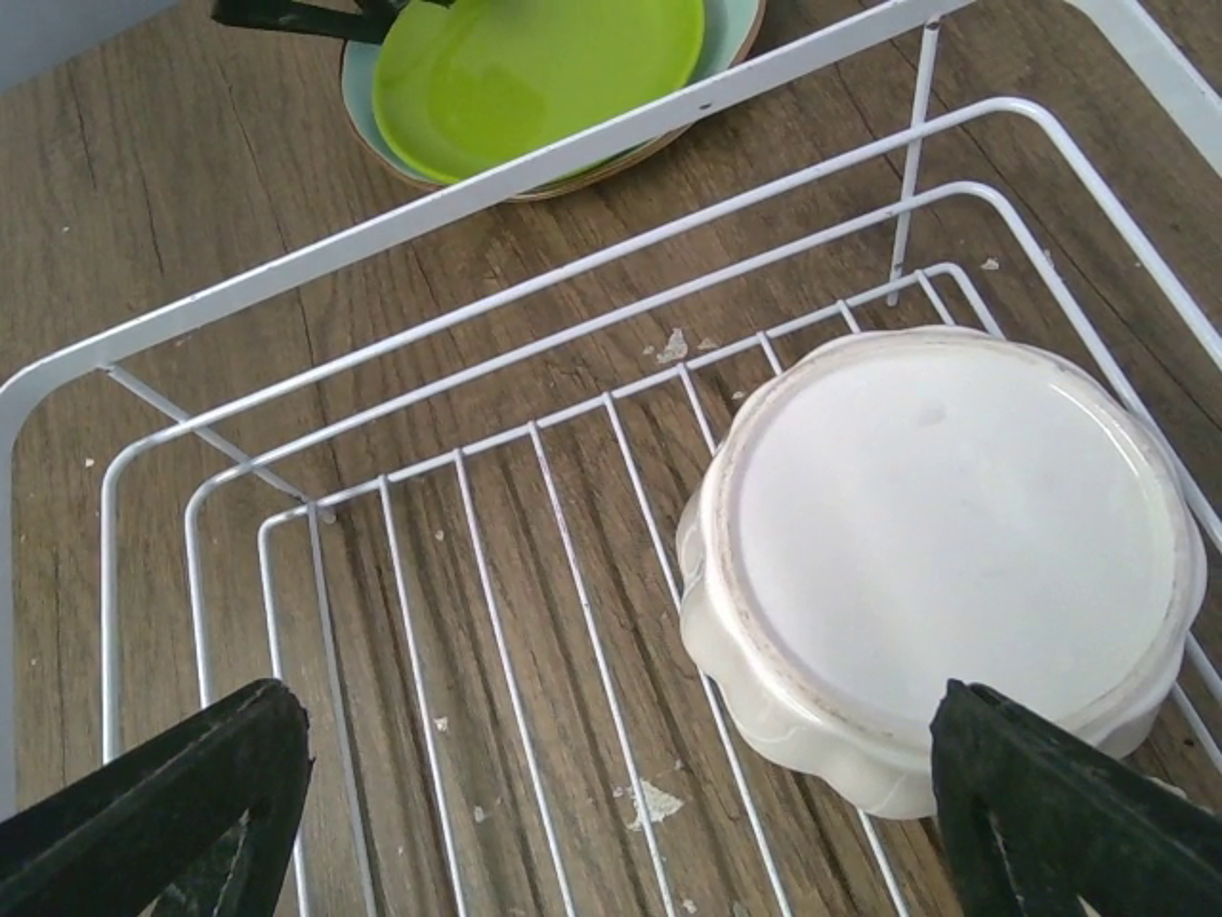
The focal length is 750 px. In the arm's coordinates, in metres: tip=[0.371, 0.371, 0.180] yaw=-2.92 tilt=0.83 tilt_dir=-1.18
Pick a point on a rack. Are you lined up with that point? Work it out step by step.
Rack: pixel (1148, 48)
Where the gripper would land, going straight down: (702, 743)
Error right in the image ≈ 0.112 m
Error up in the image ≈ 0.144 m
Image right, in the arm's axes = (cos(yaw), sin(yaw)) = (cos(-2.92), sin(-2.92)) = (-0.976, -0.220)
Image up, in the arm's axes = (-sin(yaw), cos(yaw)) = (0.220, -0.976)
Move = error right × image right + error up × image up = 0.112 × (-0.976, -0.220) + 0.144 × (0.220, -0.976) = (-0.078, -0.165) m
Target = tip + move = (0.371, 0.371) + (-0.078, -0.165) = (0.293, 0.206) m
Length of the move = √((-0.078)² + (-0.165)²) = 0.183 m
Lined up (within 0.02 m)? 0.183 ≥ 0.02, so no
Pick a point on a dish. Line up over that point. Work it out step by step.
Dish: pixel (930, 507)
Where the gripper would land, going straight down: (702, 743)
Error right in the image ≈ 0.065 m
Error up in the image ≈ 0.056 m
Image right, in the arm's axes = (cos(yaw), sin(yaw)) = (cos(-2.92), sin(-2.92)) = (-0.976, -0.220)
Image up, in the arm's axes = (-sin(yaw), cos(yaw)) = (0.220, -0.976)
Move = error right × image right + error up × image up = 0.065 × (-0.976, -0.220) + 0.056 × (0.220, -0.976) = (-0.051, -0.069) m
Target = tip + move = (0.371, 0.371) + (-0.051, -0.069) = (0.320, 0.302) m
Length of the move = √((-0.051)² + (-0.069)²) = 0.086 m
Already lined up (within 0.02 m)? 0.086 ≥ 0.02, so no
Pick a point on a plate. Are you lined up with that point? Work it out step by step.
Plate: pixel (358, 58)
Where the gripper would land, going straight down: (702, 743)
Error right in the image ≈ -0.150 m
Error up in the image ≈ 0.302 m
Image right, in the arm's axes = (cos(yaw), sin(yaw)) = (cos(-2.92), sin(-2.92)) = (-0.976, -0.220)
Image up, in the arm's axes = (-sin(yaw), cos(yaw)) = (0.220, -0.976)
Move = error right × image right + error up × image up = -0.150 × (-0.976, -0.220) + 0.302 × (0.220, -0.976) = (0.213, -0.262) m
Target = tip + move = (0.371, 0.371) + (0.213, -0.262) = (0.584, 0.109) m
Length of the move = √(0.213² + (-0.262)²) = 0.338 m
Lined up (within 0.02 m)? 0.338 ≥ 0.02, so no
